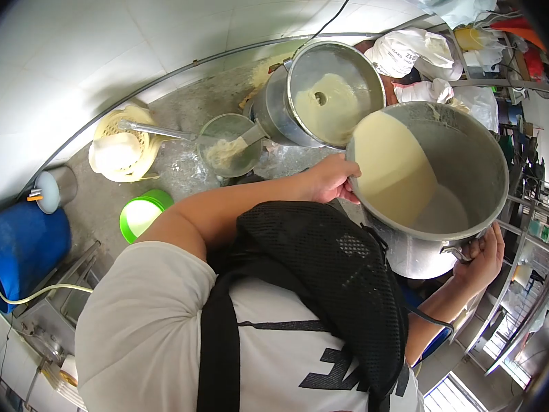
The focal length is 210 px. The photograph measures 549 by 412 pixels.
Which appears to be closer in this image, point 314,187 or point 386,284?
point 386,284

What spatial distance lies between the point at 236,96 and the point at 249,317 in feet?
4.251

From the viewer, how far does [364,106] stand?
568 millimetres

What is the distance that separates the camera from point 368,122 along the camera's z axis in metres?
0.451

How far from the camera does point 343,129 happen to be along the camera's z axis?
0.571m

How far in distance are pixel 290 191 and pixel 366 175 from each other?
0.231 metres

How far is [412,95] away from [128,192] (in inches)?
83.58

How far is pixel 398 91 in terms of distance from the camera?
48.67 inches

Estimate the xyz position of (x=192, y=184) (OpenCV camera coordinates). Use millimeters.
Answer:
(-502, -132, 1235)

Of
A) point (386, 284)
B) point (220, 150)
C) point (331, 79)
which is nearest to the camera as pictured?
point (386, 284)

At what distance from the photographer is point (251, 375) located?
108mm

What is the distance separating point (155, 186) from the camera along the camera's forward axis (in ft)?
3.978

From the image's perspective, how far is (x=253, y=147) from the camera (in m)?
0.962

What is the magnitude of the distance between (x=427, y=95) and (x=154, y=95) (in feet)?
6.026

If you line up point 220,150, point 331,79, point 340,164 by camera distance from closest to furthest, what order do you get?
point 340,164 → point 331,79 → point 220,150

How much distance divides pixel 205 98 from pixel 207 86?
0.274 feet

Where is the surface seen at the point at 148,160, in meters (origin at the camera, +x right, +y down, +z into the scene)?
(-0.528, -0.194, 0.759)

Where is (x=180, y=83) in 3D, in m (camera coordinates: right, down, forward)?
(-0.560, -0.753, 1.038)

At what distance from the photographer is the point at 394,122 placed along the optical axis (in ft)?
1.509

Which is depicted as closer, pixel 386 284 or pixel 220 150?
pixel 386 284

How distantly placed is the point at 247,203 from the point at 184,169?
1058 mm

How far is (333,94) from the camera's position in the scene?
58.1 cm

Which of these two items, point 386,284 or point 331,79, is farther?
point 331,79
